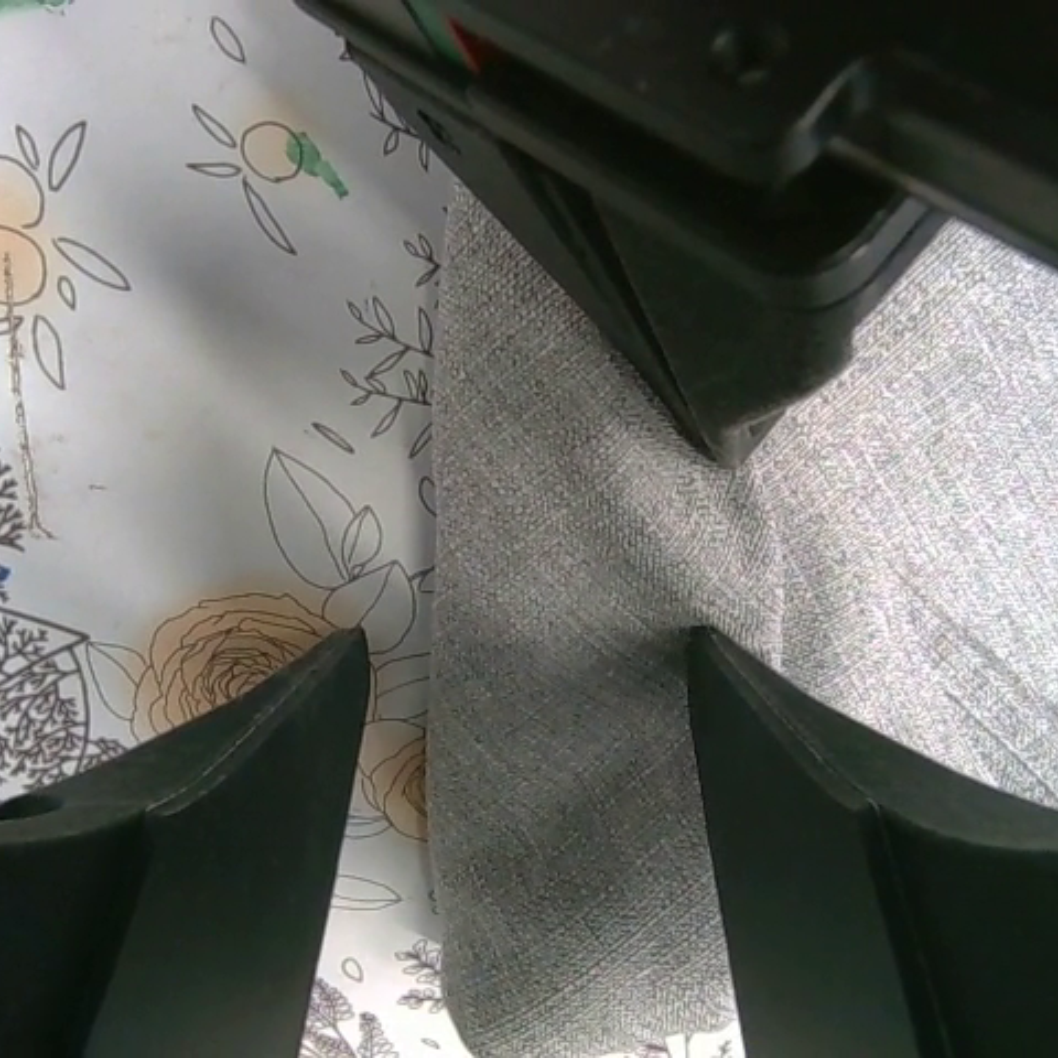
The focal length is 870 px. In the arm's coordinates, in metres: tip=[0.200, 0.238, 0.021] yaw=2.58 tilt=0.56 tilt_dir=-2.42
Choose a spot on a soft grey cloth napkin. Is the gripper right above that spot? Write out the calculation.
Soft grey cloth napkin: pixel (977, 541)
Where the gripper would land: (526, 650)
Gap right in the picture ≈ 0.091 m
Gap up in the picture ≈ 0.011 m
Picture right, in the arm's axes = (cos(yaw), sin(yaw)) = (cos(2.58), sin(2.58)) = (-0.846, 0.533)
Picture up, in the arm's axes = (-sin(yaw), cos(yaw)) = (-0.533, -0.846)
Move = gap right * picture right + gap up * picture up = 0.091 * (-0.846, 0.533) + 0.011 * (-0.533, -0.846) = (-0.083, 0.039) m
New position = tip + move = (0.200, 0.238) + (-0.083, 0.039) = (0.117, 0.277) m
Distance to move = sqrt((-0.083)^2 + 0.039^2) = 0.092 m
Lined up (within 0.02 m)? 0.092 >= 0.02, so no
